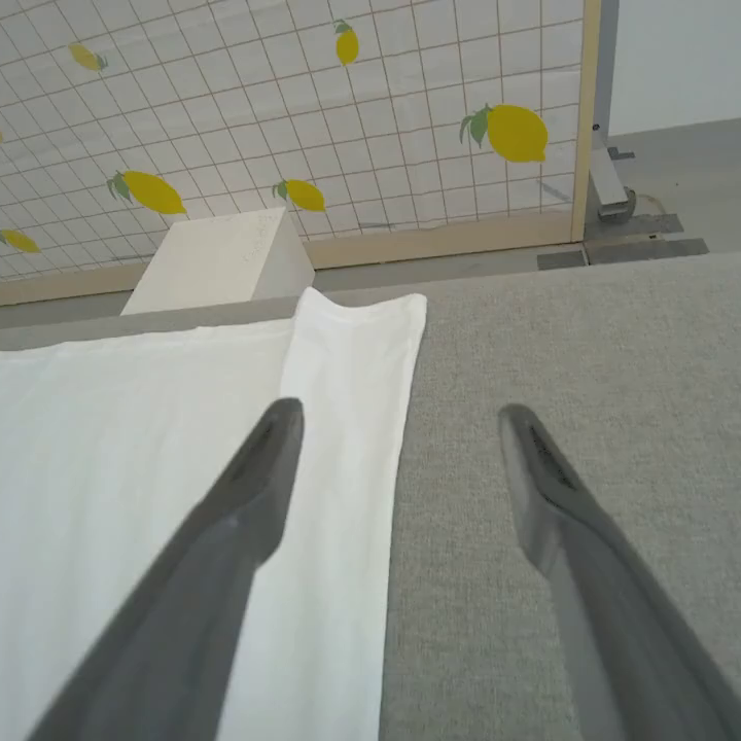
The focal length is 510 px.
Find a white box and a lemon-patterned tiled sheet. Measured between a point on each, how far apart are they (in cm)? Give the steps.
White box: at (232, 258), depth ≈ 77.8 cm
Lemon-patterned tiled sheet: at (39, 125), depth ≈ 76.2 cm
Gap across the image ≈ 36.3 cm
Depth gap = 77.8 - 76.2 = 1.6 cm
Distance = √(gap across the image² + depth gap²) = √(36.3² + 1.6²) = 36.3 cm
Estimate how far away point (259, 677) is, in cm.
18.8
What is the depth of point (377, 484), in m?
0.229
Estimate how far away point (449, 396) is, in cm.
25.7
